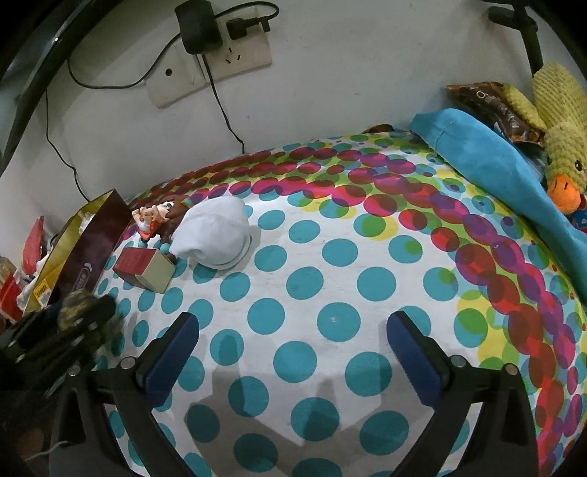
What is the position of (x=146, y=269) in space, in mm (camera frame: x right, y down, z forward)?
(-116, 17, 152)

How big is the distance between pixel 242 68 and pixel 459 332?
1.068 feet

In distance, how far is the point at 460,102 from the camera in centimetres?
18.9

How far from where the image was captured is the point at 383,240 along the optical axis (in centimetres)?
15.1

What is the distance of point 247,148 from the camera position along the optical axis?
0.296m

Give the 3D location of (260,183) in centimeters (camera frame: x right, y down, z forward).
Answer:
(-3.5, -7.1, 23.6)

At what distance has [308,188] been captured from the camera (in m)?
0.208

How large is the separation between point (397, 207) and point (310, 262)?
85 millimetres

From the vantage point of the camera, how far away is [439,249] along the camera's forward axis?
0.133 meters

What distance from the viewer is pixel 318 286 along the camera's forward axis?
0.141m

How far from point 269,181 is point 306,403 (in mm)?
206

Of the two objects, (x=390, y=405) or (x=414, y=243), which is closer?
(x=390, y=405)

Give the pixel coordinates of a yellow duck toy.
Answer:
(558,128)

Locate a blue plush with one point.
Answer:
(495, 169)

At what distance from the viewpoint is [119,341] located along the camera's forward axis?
0.480 ft

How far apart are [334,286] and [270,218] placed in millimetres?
88

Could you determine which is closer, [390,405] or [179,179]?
[390,405]

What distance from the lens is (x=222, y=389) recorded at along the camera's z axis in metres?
0.110

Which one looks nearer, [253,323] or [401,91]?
[253,323]
